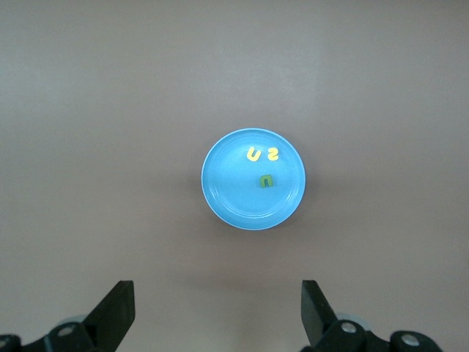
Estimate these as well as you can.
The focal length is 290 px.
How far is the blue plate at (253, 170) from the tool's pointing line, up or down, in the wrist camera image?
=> Up 4.4 cm
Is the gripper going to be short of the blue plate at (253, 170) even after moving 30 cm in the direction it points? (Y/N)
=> Y
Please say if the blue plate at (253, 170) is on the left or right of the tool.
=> Right
